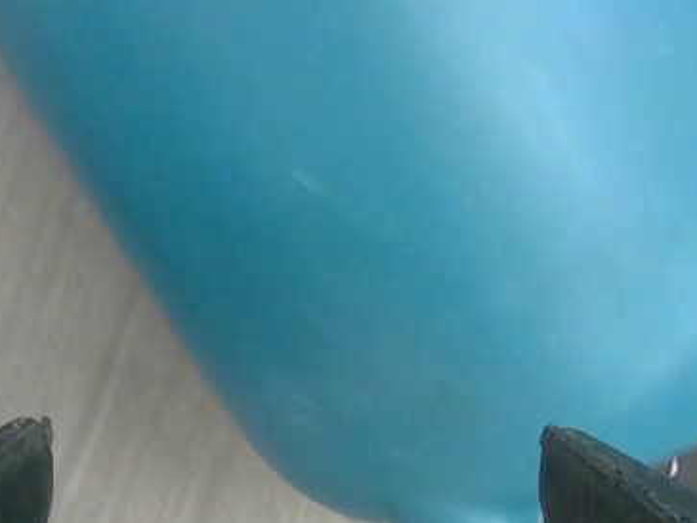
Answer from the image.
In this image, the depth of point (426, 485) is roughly 20.0 centimeters.
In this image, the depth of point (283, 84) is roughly 18.0 centimeters.
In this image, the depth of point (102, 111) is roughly 19.9 centimeters.
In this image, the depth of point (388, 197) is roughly 18.1 centimeters.
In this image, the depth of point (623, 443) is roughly 19.1 centimeters.
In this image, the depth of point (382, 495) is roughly 20.5 centimeters.
